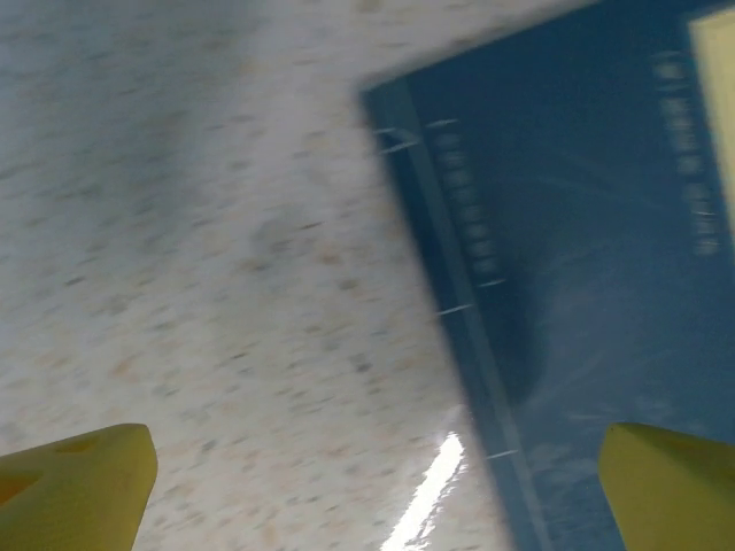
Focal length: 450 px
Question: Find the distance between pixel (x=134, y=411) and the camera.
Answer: about 0.148 meters

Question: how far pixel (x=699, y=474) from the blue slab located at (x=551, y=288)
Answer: about 0.068 meters

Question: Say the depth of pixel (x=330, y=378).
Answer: about 0.145 meters

